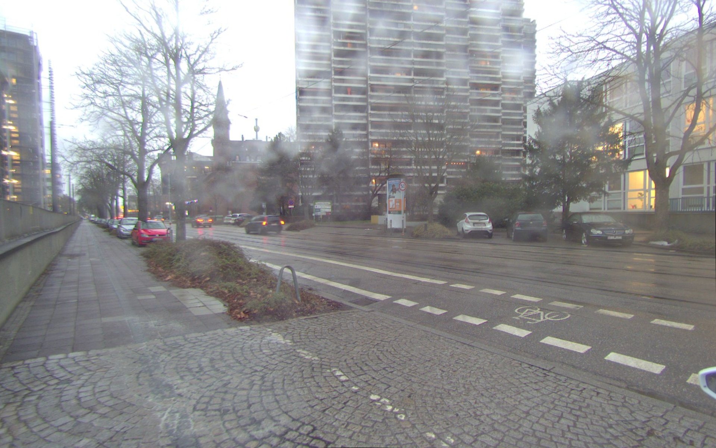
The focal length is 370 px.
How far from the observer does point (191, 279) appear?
8218 mm

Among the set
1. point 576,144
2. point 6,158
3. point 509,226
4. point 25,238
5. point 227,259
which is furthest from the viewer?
point 6,158

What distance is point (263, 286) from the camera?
742 centimetres

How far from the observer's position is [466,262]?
1058 centimetres

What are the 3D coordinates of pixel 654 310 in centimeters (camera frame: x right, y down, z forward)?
(444, 122, 555)

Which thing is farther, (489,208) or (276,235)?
(489,208)

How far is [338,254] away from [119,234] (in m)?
21.8

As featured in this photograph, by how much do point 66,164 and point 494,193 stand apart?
2972 centimetres

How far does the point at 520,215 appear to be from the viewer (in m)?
18.6

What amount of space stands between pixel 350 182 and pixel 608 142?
128ft

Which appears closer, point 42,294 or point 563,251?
point 42,294

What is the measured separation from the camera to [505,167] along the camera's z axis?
2940 inches

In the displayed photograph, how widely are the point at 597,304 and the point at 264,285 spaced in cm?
622

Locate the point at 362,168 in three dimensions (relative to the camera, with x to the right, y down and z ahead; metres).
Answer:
(0.23, -7.49, 49.74)

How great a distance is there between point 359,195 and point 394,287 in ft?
178

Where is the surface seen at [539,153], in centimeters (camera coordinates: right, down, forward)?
(1138, -448, 2339)

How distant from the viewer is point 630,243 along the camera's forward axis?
1499 cm

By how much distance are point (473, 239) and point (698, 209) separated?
50.0ft

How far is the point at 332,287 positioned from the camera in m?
8.19

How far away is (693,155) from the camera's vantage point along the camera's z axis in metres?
22.8

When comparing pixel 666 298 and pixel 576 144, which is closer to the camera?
pixel 666 298

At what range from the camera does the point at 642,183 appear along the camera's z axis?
26.3 meters

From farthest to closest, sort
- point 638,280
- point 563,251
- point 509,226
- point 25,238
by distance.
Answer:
point 509,226, point 563,251, point 638,280, point 25,238
